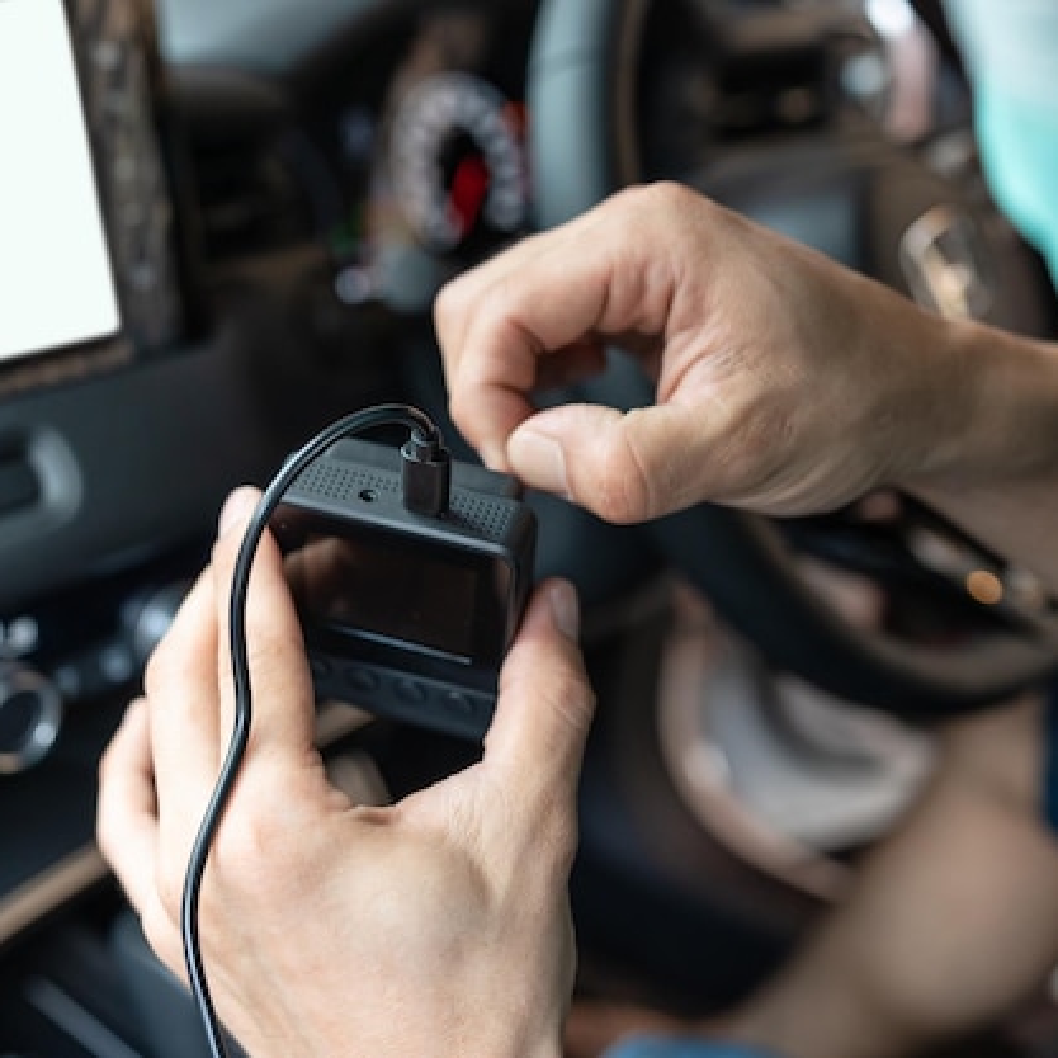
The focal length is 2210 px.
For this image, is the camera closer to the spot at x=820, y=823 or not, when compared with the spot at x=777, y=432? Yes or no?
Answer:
no
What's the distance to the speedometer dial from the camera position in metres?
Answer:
1.26
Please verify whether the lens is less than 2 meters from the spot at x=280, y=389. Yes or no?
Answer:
yes
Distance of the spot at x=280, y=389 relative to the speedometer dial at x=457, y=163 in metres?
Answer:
0.35
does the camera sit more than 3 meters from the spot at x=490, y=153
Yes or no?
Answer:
no
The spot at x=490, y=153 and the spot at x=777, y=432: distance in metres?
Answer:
0.57
